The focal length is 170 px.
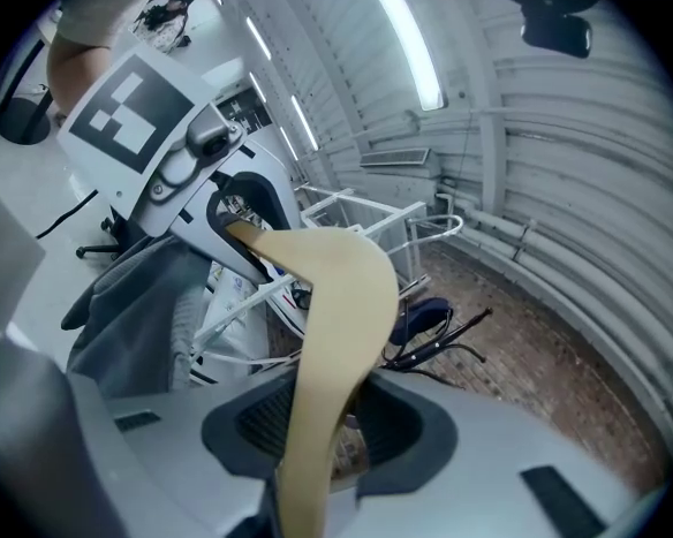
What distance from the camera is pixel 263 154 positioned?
0.450 ft

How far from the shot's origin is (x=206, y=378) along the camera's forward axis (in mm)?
948

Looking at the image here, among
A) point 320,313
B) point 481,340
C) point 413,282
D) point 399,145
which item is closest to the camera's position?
point 320,313

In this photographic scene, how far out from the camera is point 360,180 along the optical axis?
3.014 meters

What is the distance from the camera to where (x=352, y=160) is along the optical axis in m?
2.844

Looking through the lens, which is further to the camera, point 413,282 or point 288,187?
point 413,282

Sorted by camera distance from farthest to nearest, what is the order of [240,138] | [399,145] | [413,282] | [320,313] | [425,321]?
[399,145]
[413,282]
[425,321]
[240,138]
[320,313]

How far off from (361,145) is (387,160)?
0.785m

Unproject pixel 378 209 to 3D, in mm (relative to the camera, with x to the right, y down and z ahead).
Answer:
(259, -371, 1036)

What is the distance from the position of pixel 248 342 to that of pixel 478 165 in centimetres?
228.0

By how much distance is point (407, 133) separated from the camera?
1.558 meters

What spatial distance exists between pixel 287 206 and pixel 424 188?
5.609 feet

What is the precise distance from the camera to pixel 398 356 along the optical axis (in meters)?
0.541

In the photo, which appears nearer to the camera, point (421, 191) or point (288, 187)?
point (288, 187)

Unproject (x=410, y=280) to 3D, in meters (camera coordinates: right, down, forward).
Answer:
(0.541, 0.081, 1.214)

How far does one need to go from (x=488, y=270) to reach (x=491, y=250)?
0.659ft

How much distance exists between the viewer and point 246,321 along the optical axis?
3.916 feet

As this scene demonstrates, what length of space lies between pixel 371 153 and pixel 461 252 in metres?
1.603

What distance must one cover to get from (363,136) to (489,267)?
89.43 inches

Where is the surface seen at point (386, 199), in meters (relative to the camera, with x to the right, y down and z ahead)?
(0.647, -0.897, 2.142)

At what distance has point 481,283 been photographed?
3.582 feet

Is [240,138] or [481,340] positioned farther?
[481,340]

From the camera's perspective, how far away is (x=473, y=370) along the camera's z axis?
0.737m
